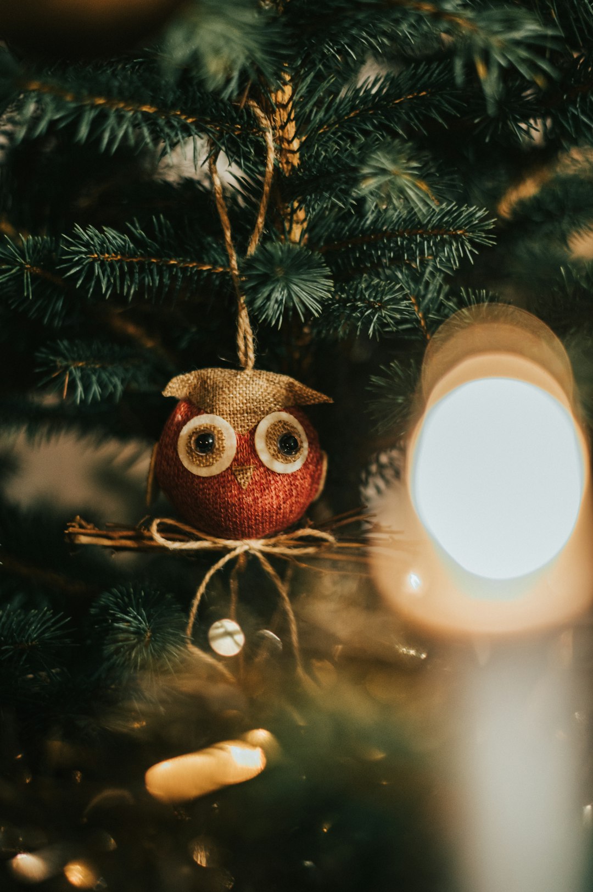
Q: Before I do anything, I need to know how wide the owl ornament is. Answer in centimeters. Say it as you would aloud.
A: seven centimetres
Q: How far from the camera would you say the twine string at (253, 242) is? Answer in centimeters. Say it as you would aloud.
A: twenty-nine centimetres
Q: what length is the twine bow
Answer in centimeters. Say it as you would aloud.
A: eight centimetres
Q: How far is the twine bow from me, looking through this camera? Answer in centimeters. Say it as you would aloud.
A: thirty-one centimetres
